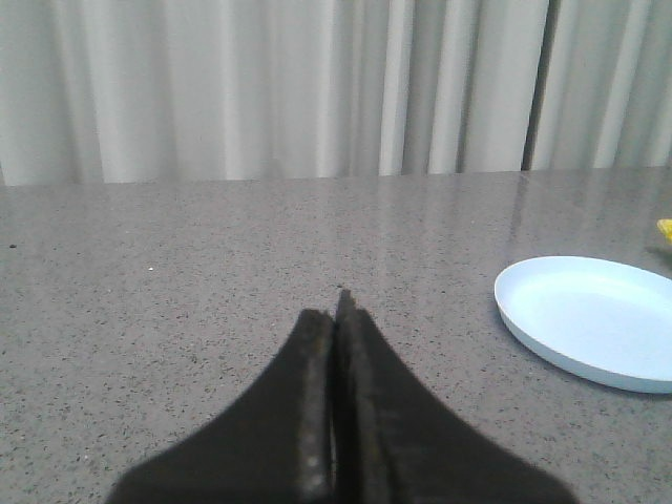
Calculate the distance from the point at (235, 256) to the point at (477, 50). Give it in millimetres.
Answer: 516 mm
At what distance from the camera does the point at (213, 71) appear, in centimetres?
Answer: 72.9 cm
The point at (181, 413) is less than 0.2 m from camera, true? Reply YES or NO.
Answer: NO
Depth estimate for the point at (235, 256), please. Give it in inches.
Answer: 21.5 in
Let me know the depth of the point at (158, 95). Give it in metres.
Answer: 0.739 m
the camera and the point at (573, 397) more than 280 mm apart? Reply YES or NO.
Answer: YES
